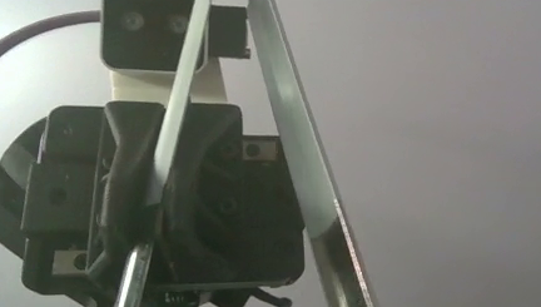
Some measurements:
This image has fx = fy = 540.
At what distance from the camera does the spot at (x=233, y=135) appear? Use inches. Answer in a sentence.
Seen from the camera, the spot at (x=233, y=135) lies at a depth of 8.3 inches.
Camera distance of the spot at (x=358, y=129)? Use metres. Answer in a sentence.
In this image, the depth of the spot at (x=358, y=129) is roughly 0.649 metres.
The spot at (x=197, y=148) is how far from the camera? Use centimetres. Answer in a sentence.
Measured from the camera, the spot at (x=197, y=148) is 18.8 centimetres away.
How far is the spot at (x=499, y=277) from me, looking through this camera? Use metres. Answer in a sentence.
From where the picture was taken, the spot at (x=499, y=277) is about 0.632 metres away.
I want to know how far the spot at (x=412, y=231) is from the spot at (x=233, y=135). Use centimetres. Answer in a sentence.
The segment joining the spot at (x=412, y=231) and the spot at (x=233, y=135) has a length of 47.6 centimetres.
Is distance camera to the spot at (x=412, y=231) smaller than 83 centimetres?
Yes
